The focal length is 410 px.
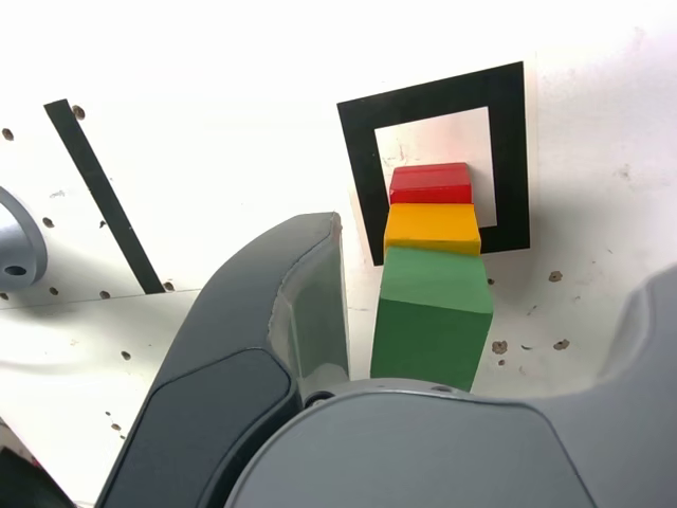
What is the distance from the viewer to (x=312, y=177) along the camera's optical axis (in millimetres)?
256

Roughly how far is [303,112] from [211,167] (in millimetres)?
73

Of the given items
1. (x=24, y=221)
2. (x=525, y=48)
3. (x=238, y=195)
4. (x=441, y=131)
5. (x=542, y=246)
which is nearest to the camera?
(x=525, y=48)

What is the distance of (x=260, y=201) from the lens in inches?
10.67

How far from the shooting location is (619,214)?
0.758ft

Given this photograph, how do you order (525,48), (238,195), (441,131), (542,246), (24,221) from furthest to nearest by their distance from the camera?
(24,221)
(238,195)
(542,246)
(441,131)
(525,48)

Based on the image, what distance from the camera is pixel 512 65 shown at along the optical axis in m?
0.206

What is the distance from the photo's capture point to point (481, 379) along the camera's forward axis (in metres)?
0.307

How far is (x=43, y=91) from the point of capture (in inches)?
10.38

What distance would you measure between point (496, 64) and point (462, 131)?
0.120 feet

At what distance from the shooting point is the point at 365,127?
9.27 inches

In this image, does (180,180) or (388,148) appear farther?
(180,180)

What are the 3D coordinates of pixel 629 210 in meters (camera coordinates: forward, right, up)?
(0.229, 0.165, 0.025)

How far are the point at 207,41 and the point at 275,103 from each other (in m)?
0.049

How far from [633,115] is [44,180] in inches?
14.70

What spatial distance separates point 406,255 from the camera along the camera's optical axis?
0.581 feet

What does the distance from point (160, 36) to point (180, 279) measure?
0.168 meters

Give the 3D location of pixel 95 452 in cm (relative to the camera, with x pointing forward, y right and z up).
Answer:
(47.1, -27.6, -22.8)

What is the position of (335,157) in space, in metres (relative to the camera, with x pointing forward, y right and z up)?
(0.247, 0.000, 0.058)

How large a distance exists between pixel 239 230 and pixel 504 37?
193 mm

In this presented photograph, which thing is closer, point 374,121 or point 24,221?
point 374,121

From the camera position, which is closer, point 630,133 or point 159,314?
point 630,133

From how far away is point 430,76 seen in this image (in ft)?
0.709
